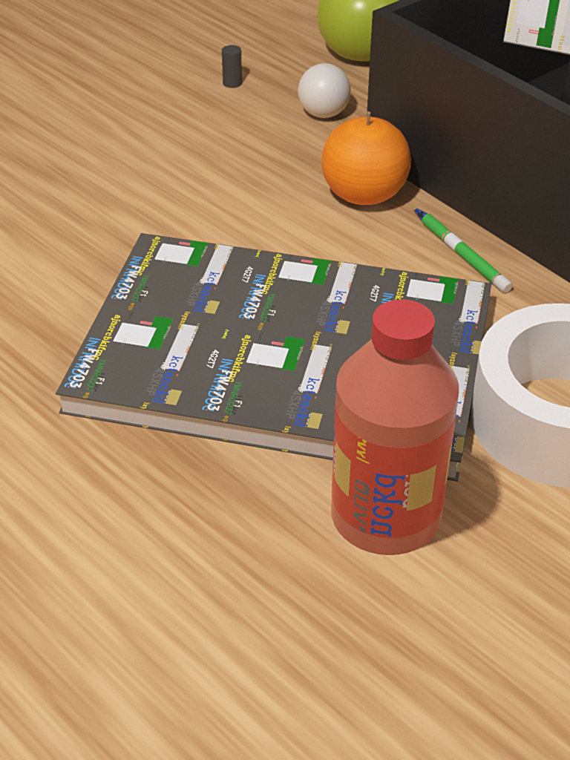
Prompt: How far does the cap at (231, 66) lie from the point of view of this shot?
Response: 102.0cm

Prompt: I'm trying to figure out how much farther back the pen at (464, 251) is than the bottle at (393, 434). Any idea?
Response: 25.2cm

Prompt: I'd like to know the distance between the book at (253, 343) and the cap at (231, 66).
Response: 34.7cm

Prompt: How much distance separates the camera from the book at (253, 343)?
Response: 77.0cm

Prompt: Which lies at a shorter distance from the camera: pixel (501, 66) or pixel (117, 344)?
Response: pixel (117, 344)

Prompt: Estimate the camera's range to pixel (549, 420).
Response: 67.7cm

